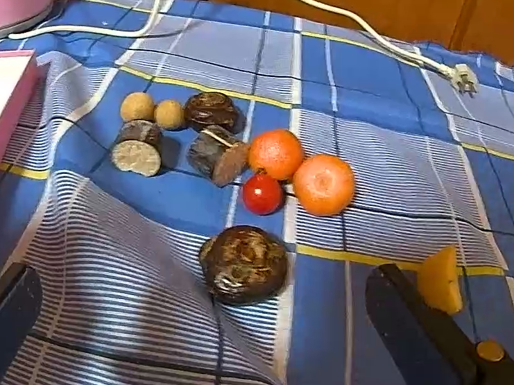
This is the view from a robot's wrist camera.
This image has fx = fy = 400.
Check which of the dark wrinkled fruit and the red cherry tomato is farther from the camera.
the red cherry tomato
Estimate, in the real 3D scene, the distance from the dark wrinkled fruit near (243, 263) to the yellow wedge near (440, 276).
0.124 meters
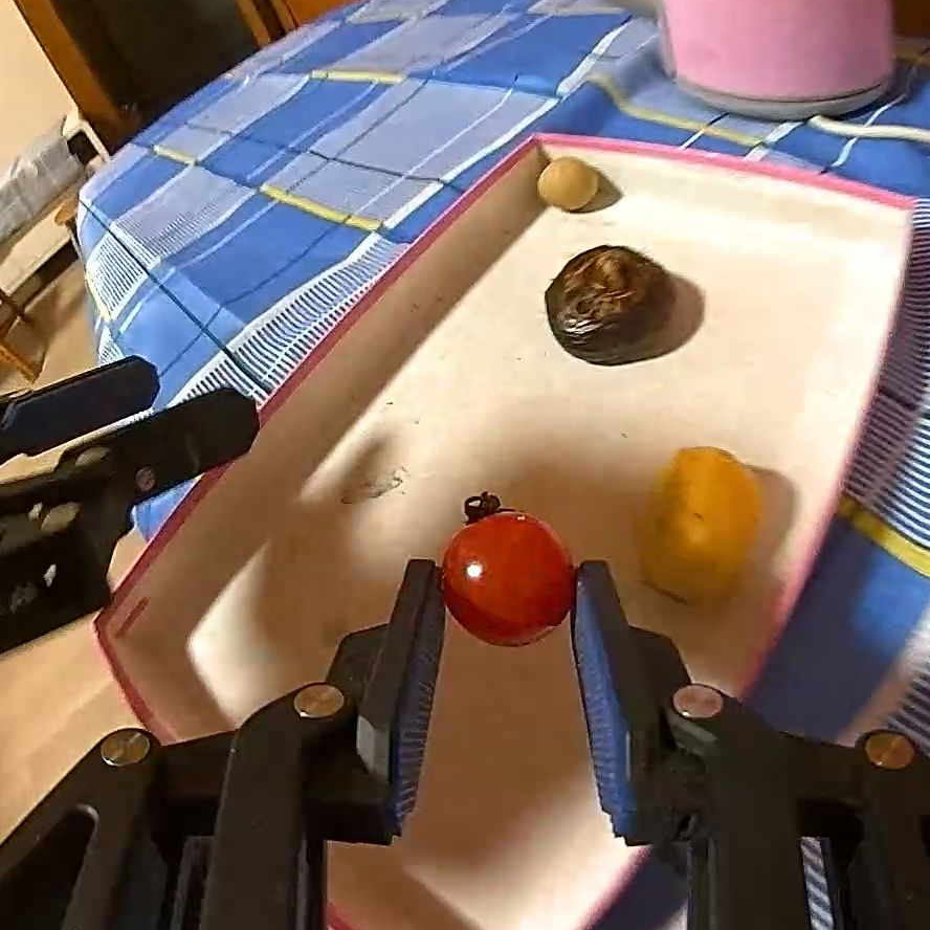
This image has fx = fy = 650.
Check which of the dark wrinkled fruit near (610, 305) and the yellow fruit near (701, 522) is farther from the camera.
the dark wrinkled fruit
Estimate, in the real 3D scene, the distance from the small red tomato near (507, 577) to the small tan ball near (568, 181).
0.230 meters
